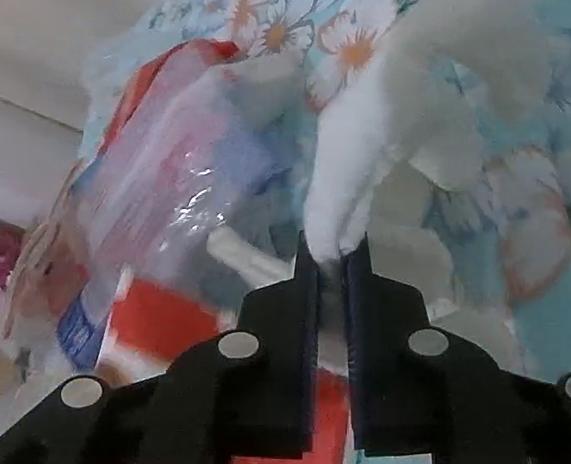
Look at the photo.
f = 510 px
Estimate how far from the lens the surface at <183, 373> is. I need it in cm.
approx. 7.9 centimetres
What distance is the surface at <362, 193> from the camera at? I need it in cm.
approx. 10.8 centimetres
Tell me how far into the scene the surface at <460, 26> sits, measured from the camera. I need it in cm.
approx. 10.2 centimetres
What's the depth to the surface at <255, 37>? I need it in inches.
approx. 12.3 inches
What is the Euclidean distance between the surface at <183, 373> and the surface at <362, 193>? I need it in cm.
approx. 5.4 centimetres
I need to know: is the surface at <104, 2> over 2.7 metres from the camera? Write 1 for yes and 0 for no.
0
